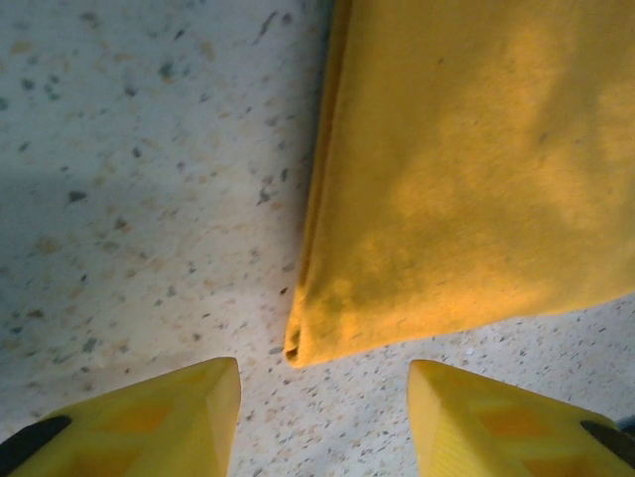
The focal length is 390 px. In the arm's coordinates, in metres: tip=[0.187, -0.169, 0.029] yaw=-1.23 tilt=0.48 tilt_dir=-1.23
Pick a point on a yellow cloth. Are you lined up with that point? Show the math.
Yellow cloth: at (472, 204)
Spot straight below the gripper: (297, 342)
Offset right in the image ≈ 0.053 m
Offset up in the image ≈ 0.032 m
Image right, in the arm's axes = (cos(yaw), sin(yaw)) = (cos(-1.23), sin(-1.23)) = (0.334, -0.942)
Image up, in the arm's axes = (-sin(yaw), cos(yaw)) = (0.942, 0.334)
Move = offset right * image right + offset up * image up = 0.053 * (0.334, -0.942) + 0.032 * (0.942, 0.334) = (0.048, -0.039) m
Goal = tip + move = (0.187, -0.169) + (0.048, -0.039) = (0.235, -0.208) m
Distance to move = sqrt(0.048^2 + (-0.039)^2) = 0.062 m
Lined up (within 0.02 m)? 0.062 >= 0.02, so no
